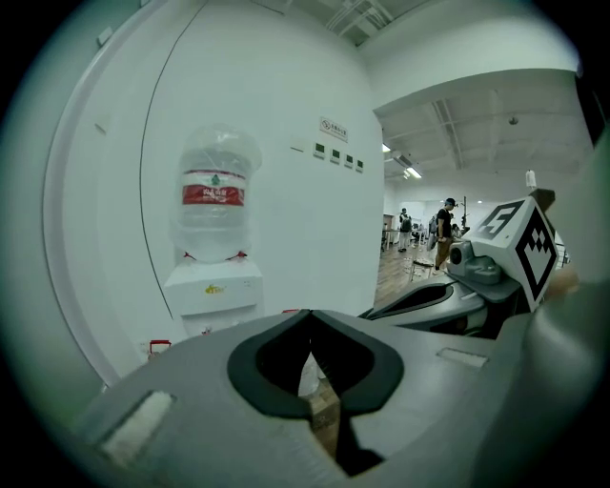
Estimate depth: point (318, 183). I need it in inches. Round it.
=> 33in
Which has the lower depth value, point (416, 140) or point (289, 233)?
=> point (289, 233)
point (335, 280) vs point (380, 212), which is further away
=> point (380, 212)
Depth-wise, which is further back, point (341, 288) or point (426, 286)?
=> point (341, 288)
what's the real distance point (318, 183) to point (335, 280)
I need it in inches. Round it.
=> 27in
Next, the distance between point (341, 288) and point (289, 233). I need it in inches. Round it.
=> 25in
